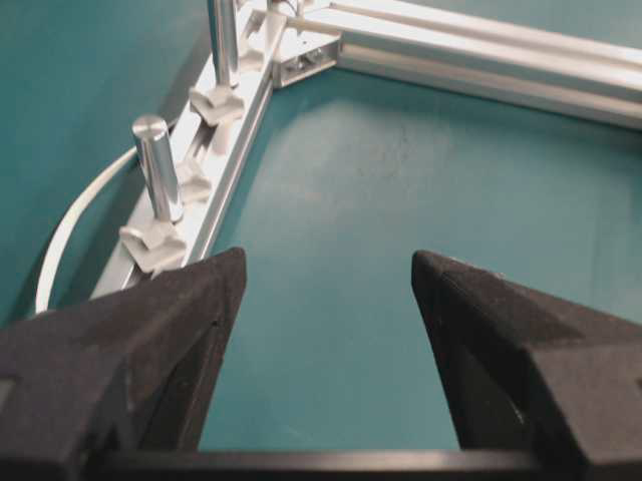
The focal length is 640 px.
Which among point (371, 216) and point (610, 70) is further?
point (610, 70)

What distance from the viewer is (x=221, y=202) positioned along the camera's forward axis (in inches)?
11.26

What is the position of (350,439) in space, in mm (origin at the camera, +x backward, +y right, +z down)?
(-243, 16, 78)

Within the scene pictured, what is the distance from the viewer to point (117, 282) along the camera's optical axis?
0.781 feet

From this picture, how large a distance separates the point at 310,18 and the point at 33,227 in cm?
17.2

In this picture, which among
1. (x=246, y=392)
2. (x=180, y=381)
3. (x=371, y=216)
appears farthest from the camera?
(x=371, y=216)

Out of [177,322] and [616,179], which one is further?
[616,179]

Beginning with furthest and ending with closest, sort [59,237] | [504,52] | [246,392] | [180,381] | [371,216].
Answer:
[504,52], [371,216], [59,237], [246,392], [180,381]

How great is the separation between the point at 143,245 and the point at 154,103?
115 mm

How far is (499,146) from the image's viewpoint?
33.2 centimetres

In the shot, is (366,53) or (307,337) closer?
(307,337)

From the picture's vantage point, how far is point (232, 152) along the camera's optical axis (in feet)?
0.939

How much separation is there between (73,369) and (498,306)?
0.071 m

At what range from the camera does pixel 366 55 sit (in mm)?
345

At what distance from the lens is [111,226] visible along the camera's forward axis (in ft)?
0.945

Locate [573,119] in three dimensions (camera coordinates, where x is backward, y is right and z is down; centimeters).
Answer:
(-34.8, 14.4, -6.4)

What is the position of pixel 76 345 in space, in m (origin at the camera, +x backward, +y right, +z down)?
(-0.091, -0.033, 0.016)

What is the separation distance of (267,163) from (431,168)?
82mm

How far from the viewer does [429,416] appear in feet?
0.821

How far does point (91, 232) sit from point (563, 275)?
214 millimetres

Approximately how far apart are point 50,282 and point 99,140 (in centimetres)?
8.8

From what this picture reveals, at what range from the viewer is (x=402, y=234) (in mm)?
297

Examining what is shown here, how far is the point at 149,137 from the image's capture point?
0.713 ft
